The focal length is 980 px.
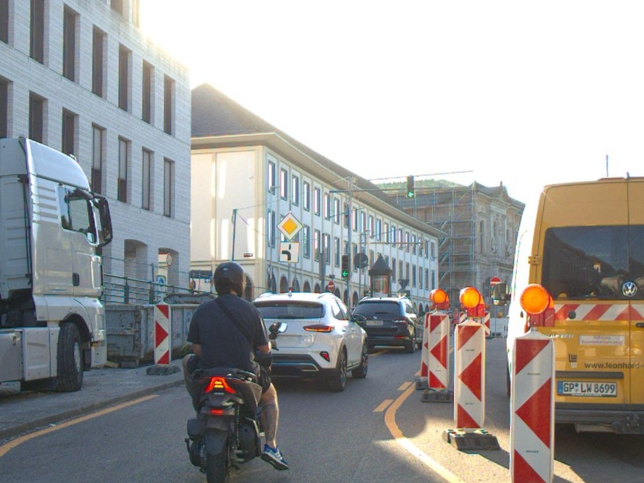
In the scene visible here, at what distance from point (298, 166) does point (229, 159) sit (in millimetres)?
7748

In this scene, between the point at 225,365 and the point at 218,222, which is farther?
the point at 218,222

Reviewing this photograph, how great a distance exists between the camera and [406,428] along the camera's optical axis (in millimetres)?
10903

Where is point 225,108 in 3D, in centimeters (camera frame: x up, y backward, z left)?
(829, -6432, 631)

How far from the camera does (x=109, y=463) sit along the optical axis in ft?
27.9

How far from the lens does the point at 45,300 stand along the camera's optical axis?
13264 mm

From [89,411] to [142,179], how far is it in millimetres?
31366

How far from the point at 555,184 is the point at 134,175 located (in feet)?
111

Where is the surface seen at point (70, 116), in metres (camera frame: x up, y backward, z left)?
(4.44, -36.53, 9.38)

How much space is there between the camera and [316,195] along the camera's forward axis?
72.1 metres

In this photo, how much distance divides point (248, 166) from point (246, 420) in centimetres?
5298

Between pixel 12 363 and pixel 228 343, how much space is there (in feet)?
18.0

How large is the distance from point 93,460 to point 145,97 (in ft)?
120

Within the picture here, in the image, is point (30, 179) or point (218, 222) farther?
point (218, 222)

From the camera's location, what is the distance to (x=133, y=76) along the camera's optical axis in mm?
41978

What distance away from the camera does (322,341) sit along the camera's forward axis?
1467 centimetres

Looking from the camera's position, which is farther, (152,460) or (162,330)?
(162,330)

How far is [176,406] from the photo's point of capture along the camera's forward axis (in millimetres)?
12868

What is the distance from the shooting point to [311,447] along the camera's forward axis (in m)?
9.46

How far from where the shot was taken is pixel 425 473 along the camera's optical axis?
8.24m

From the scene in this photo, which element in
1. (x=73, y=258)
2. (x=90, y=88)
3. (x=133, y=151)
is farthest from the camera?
(x=133, y=151)

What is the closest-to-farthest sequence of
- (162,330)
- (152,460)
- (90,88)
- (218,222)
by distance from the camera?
(152,460) < (162,330) < (90,88) < (218,222)

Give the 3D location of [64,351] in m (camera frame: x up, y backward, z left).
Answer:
(-1.47, -13.56, 3.61)
